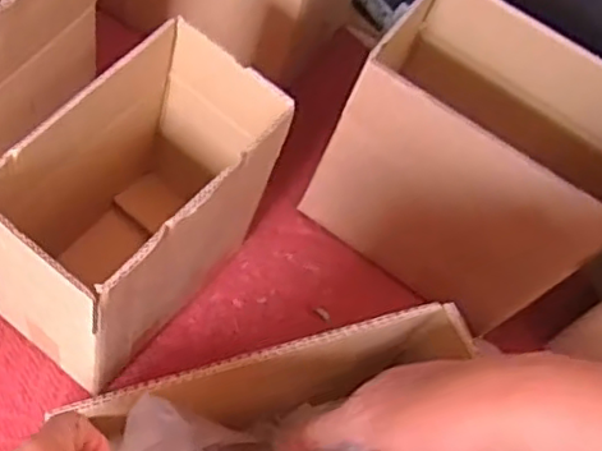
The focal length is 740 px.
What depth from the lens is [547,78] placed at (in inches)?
31.97

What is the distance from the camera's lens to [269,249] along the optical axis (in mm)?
911

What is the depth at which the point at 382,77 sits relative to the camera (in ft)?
2.350

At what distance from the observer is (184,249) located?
0.646 m

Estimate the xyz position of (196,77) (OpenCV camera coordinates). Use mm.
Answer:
(-107, -142, 742)

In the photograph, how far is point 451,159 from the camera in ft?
2.436

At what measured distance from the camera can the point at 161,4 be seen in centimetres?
94.7

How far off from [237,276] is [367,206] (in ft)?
0.532

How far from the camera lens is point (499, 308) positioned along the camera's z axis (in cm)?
87.1

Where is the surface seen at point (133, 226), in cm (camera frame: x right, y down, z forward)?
(-20.0, 0.1, 86.1)

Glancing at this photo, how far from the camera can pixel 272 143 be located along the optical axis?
69.7 centimetres

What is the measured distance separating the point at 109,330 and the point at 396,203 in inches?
13.76

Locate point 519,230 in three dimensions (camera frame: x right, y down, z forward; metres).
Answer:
(0.194, 0.010, 0.775)

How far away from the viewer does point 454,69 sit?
868 millimetres
